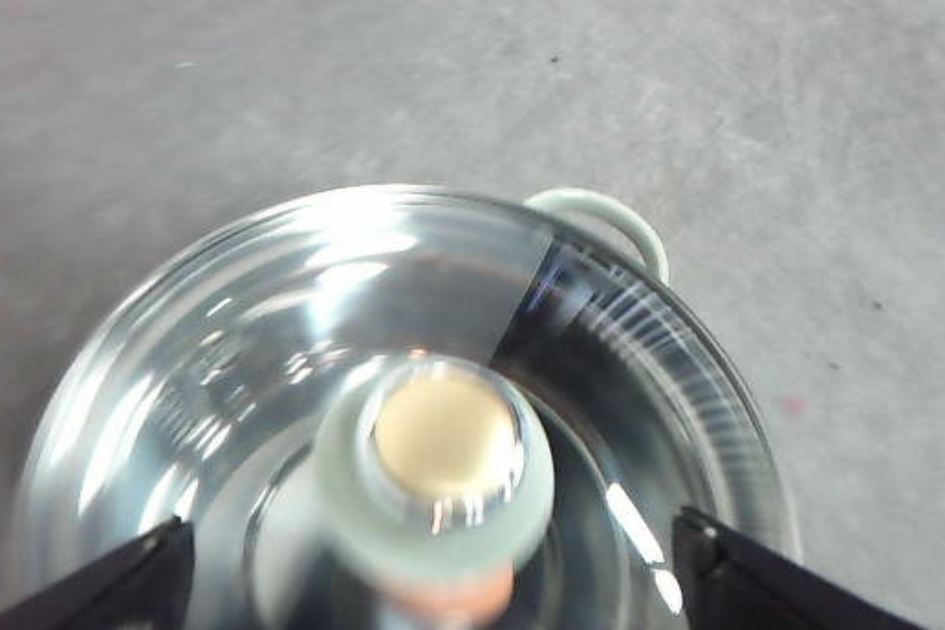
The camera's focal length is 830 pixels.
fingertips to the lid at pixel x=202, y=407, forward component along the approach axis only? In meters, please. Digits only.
0.168
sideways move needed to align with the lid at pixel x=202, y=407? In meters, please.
0.085 left
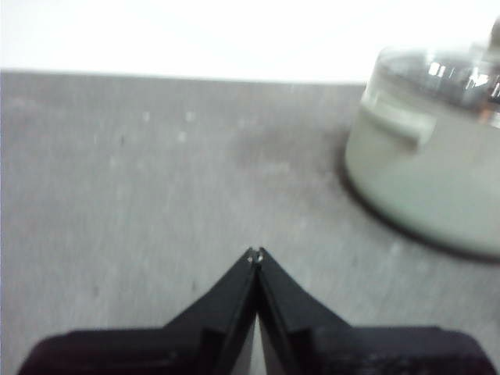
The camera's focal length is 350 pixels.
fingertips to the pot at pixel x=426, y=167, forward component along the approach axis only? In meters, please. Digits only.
0.183
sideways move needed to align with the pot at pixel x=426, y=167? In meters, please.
0.149 right
